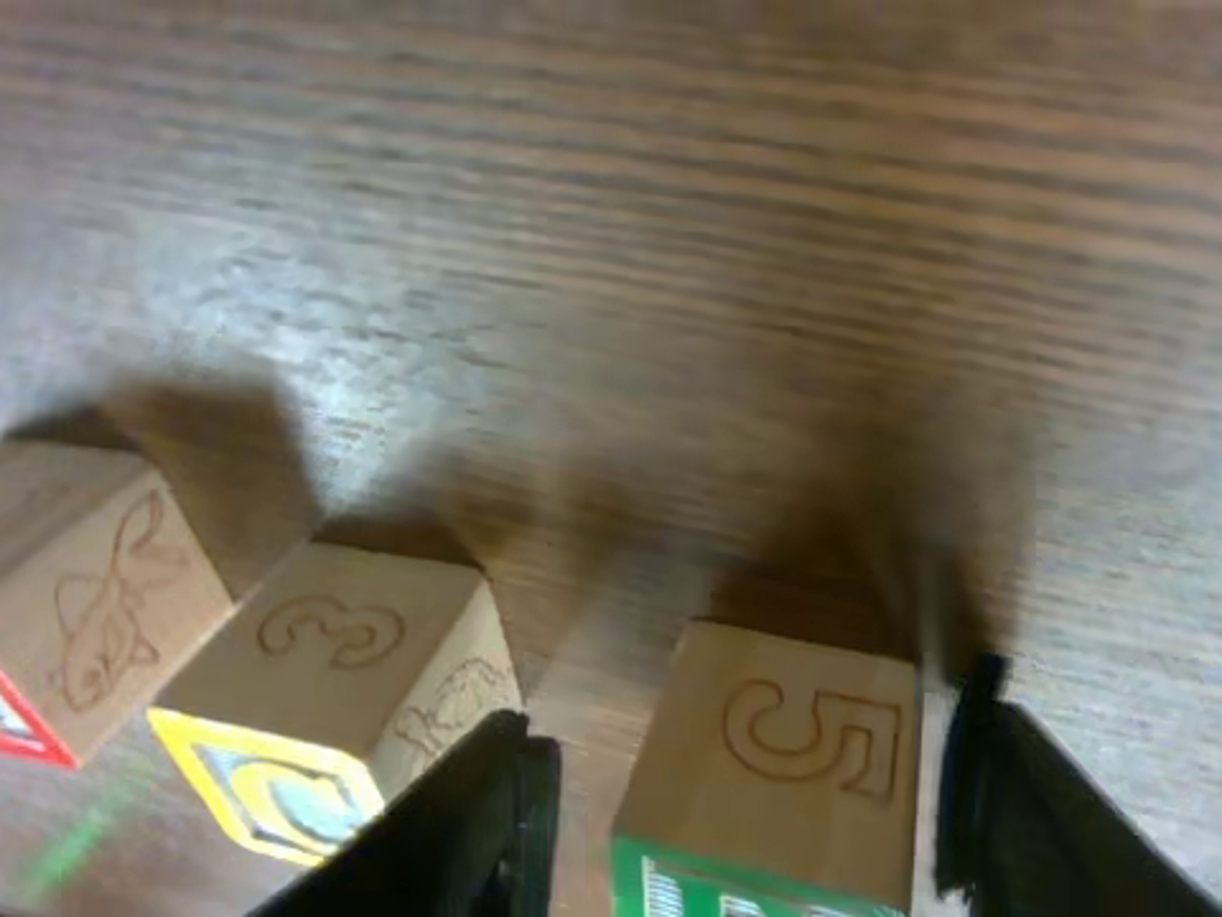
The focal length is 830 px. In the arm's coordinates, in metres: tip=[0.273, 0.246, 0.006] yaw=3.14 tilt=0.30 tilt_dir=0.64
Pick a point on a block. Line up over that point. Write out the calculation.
Block: at (350, 673)
Going straight down, the gripper lands at: (701, 759)
Error right in the image: about -0.041 m
Error up in the image: about 0.007 m
Image right, in the arm's axes = (cos(yaw), sin(yaw)) = (cos(3.14), sin(3.14)) = (-1.000, 0.002)
Image up, in the arm's axes = (-sin(yaw), cos(yaw)) = (-0.002, -1.000)
Move = error right * image right + error up * image up = -0.041 * (-1.000, 0.002) + 0.007 * (-0.002, -1.000) = (0.041, -0.007) m
Target = tip + move = (0.273, 0.246) + (0.041, -0.007) = (0.314, 0.239) m
Distance to move = sqrt(0.041^2 + (-0.007)^2) = 0.042 m
Lined up to begin with (within 0.02 m)? 0.042 >= 0.02, so no
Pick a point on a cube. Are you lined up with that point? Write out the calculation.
Cube: at (765, 824)
Going straight down, the gripper lands at: (701, 759)
Error right in the image: about 0.009 m
Error up in the image: about 0.007 m, ignoring height (the point only appears below the landing spot because of the viewpoint)
Image right, in the arm's axes = (cos(yaw), sin(yaw)) = (cos(3.14), sin(3.14)) = (-1.000, 0.002)
Image up, in the arm's axes = (-sin(yaw), cos(yaw)) = (-0.002, -1.000)
Move = error right * image right + error up * image up = 0.009 * (-1.000, 0.002) + 0.007 * (-0.002, -1.000) = (-0.009, -0.007) m
Target = tip + move = (0.273, 0.246) + (-0.009, -0.007) = (0.264, 0.239) m
Distance to move = sqrt((-0.009)^2 + (-0.007)^2) = 0.011 m
Lined up (within 0.02 m)? 0.011 < 0.02, so yes
